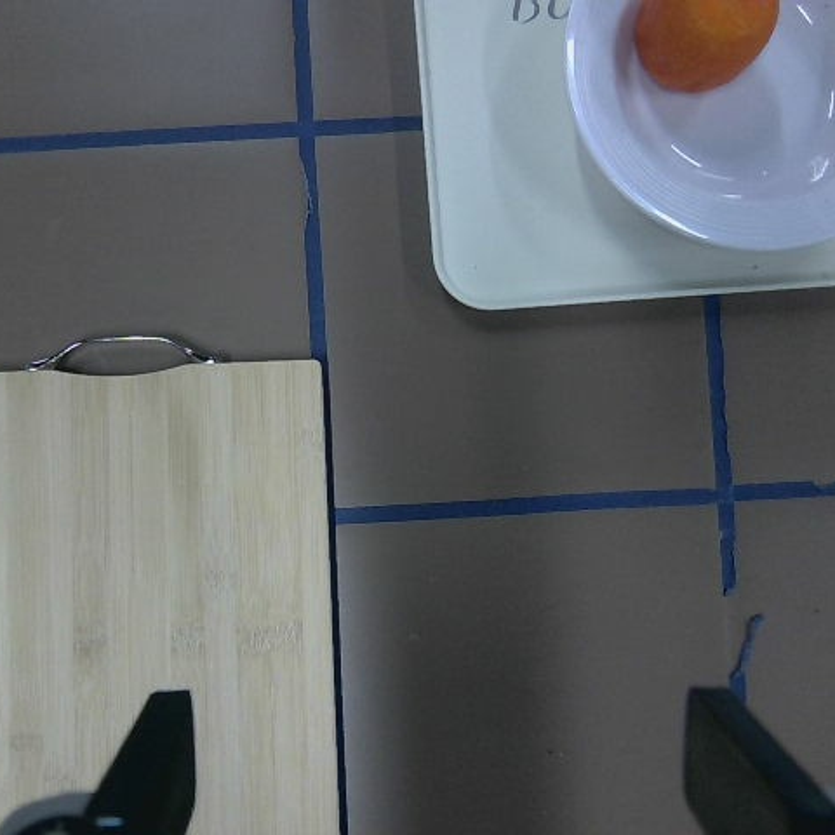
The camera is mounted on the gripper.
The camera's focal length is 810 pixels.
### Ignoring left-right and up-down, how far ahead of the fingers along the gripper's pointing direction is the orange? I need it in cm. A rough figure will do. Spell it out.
thirty centimetres

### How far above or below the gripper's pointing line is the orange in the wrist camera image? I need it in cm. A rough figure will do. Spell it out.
up by twenty-three centimetres

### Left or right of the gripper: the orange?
right

